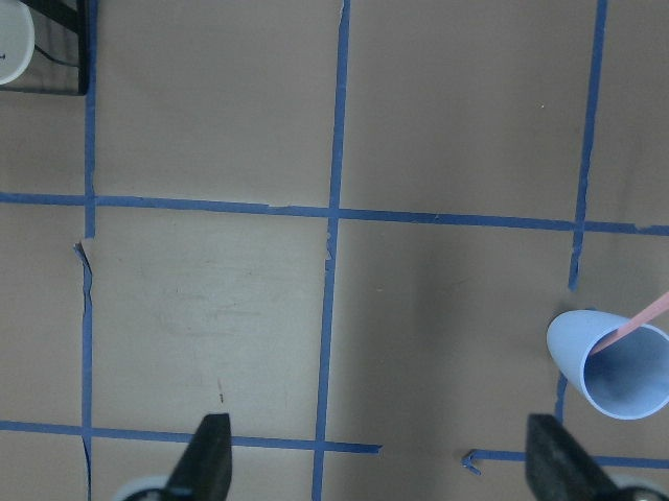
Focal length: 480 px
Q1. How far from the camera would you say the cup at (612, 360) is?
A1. The camera is 46.0 centimetres from the cup at (612, 360).

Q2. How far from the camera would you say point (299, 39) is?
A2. The camera is 46.1 centimetres from point (299, 39).

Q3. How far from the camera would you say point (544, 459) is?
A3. The camera is 13.3 centimetres from point (544, 459).

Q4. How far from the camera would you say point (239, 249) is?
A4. The camera is 48.0 centimetres from point (239, 249).

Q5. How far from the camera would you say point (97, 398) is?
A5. The camera is 49.5 centimetres from point (97, 398).

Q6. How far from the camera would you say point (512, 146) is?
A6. The camera is 46.8 centimetres from point (512, 146).

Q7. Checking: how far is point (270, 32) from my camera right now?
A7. The camera is 46.1 centimetres from point (270, 32).

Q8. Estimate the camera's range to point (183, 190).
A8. 47.5 centimetres or so.

